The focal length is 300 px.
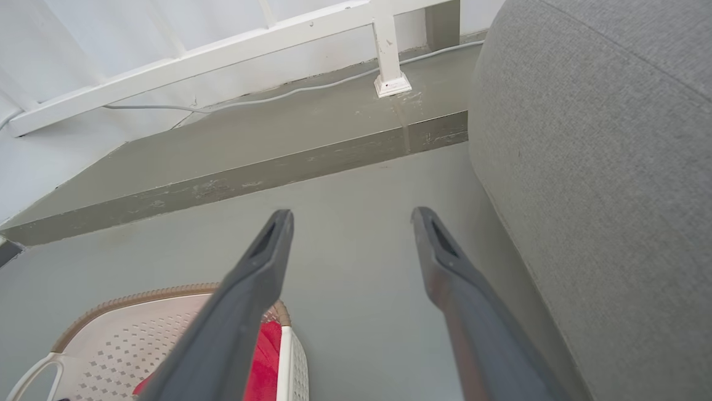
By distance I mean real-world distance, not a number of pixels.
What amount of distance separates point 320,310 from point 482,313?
39.5 cm

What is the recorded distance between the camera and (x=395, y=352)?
1.244 ft

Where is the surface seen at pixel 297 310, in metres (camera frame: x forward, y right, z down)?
(0.442, -0.086, 0.161)

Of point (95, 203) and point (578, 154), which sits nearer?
point (578, 154)

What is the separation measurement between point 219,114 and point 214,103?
0.105 meters

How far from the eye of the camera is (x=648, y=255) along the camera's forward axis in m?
0.160

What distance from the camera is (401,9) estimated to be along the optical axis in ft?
1.740

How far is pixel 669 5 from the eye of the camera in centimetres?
16.9

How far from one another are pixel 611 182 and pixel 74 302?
817 millimetres

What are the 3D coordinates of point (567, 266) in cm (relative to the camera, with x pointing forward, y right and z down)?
(22.8, 15.6, 4.9)

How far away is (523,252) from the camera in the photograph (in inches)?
11.88

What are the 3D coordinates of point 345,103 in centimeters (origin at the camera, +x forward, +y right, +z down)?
(65.5, -2.3, -21.1)

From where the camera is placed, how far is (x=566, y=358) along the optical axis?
0.332 metres

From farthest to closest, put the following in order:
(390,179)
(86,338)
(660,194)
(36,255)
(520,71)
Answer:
(36,255) > (390,179) > (86,338) > (520,71) > (660,194)

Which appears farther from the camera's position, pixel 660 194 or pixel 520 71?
pixel 520 71

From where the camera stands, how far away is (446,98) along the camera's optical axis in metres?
0.583

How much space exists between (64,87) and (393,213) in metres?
0.805

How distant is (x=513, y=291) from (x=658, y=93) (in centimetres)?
29.6

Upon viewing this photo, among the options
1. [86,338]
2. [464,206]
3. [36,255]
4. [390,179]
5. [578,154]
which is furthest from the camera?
[36,255]

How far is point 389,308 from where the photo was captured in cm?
41.5

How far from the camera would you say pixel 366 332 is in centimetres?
40.1

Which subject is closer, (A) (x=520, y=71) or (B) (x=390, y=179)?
(A) (x=520, y=71)

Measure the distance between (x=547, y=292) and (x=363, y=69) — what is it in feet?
2.114
